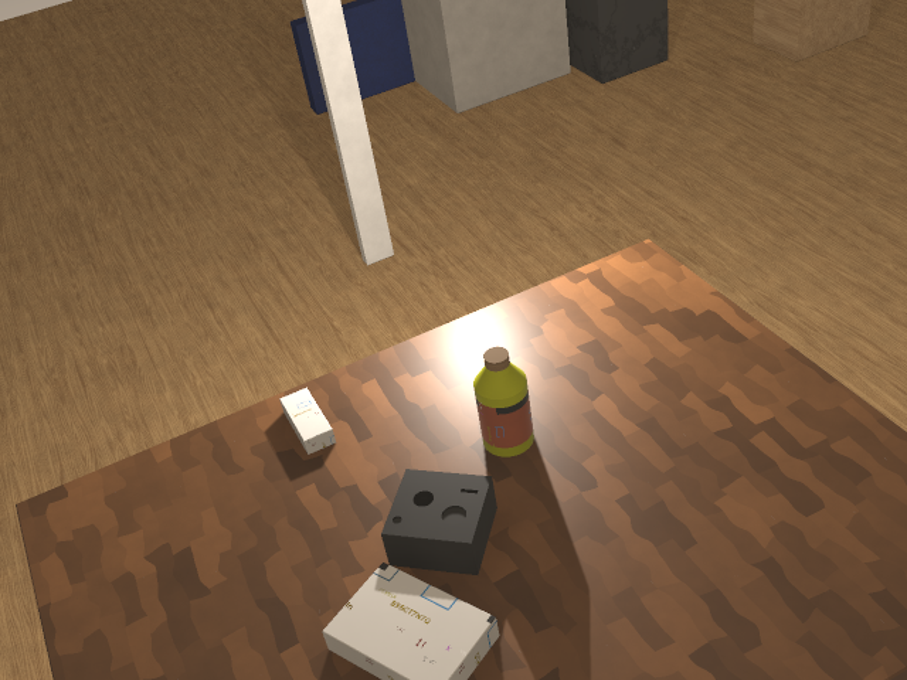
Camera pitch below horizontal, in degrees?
38°
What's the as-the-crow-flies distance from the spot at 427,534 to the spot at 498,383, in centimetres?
20.1 cm
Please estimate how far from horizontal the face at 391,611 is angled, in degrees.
0°
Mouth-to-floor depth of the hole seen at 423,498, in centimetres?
1.9 cm
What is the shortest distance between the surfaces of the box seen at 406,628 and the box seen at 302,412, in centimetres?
24.0 cm
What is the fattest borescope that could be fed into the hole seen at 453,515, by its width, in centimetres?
2.8 cm
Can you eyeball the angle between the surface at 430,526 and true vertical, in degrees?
90°
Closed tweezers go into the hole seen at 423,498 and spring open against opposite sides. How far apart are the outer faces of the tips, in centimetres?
2.4 cm
